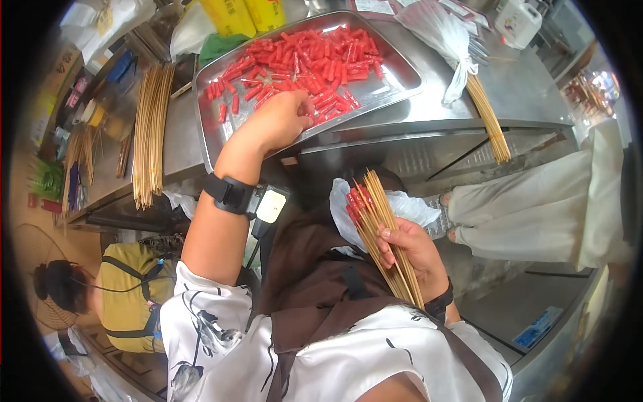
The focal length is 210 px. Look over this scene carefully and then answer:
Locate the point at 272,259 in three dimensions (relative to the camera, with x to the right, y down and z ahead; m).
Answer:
(-0.114, 0.146, 0.436)

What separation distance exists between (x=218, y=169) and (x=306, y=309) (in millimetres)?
206

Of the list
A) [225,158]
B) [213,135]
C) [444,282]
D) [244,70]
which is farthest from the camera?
[244,70]

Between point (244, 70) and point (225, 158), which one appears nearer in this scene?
point (225, 158)

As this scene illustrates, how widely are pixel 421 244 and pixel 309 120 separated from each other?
0.248m

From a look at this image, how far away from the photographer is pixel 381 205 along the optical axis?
312 mm

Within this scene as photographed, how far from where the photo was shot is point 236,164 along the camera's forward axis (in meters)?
0.206

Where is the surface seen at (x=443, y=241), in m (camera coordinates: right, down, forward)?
(0.686, 0.265, 1.011)

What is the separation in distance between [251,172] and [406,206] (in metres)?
0.311

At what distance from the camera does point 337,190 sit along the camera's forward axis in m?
0.457

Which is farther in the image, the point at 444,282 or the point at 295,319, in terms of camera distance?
the point at 444,282

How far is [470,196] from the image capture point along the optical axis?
0.853 m

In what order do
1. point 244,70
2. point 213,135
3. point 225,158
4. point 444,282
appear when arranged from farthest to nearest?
point 244,70
point 213,135
point 444,282
point 225,158

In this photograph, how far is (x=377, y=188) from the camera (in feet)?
1.047

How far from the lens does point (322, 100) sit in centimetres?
31.9

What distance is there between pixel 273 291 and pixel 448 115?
49.6cm

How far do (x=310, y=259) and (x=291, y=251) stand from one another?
0.163ft

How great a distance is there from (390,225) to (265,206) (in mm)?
187

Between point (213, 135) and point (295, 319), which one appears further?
point (213, 135)

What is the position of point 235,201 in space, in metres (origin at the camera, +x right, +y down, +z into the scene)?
(-0.095, 0.008, 0.211)

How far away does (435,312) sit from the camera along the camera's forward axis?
0.790 ft

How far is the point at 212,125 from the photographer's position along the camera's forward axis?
32.3 centimetres

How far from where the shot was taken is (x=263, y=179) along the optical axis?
1.828 feet
